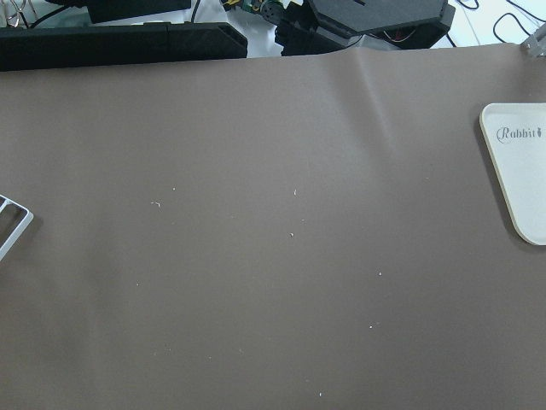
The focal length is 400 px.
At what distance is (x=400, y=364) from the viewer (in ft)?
1.482

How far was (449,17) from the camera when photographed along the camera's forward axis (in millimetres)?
644

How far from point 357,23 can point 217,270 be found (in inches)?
16.11

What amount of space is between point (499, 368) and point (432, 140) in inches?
12.06

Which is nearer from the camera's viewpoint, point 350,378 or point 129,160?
point 350,378

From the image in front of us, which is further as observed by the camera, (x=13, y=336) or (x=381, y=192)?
(x=381, y=192)

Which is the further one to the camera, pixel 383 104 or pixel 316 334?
pixel 383 104

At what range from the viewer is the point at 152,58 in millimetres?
511

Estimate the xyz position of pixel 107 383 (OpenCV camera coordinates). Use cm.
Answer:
(-16.2, 17.1, 38.6)

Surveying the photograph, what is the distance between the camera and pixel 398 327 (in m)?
0.466

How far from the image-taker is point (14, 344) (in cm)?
38.0

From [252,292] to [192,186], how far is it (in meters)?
0.142

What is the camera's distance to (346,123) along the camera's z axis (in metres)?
0.545

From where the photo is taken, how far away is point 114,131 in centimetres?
47.1

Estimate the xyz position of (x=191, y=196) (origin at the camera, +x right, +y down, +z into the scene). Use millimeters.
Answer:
(-96, -13, 465)

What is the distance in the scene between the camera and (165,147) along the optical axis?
1.570 feet

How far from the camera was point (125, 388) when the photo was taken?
387mm

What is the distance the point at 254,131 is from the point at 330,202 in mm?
134

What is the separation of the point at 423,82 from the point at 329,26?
0.164 m

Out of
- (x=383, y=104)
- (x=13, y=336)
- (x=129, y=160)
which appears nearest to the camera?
(x=13, y=336)

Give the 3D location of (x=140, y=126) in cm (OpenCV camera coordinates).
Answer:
(-16.1, -9.7, 48.1)

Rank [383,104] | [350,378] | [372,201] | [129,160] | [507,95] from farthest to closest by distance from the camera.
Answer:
[507,95], [383,104], [372,201], [129,160], [350,378]

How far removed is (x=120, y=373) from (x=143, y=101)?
313mm
